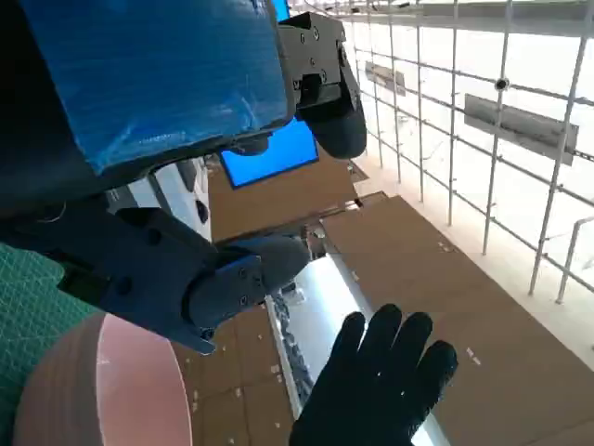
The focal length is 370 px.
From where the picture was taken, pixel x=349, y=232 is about 3.3 m away.
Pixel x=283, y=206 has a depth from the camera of 3.8 m.
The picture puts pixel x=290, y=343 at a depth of 2.7 m.
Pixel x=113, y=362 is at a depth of 0.3 m.
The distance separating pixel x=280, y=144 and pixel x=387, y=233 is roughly 2.1 m.
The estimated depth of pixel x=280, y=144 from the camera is 1.4 m.
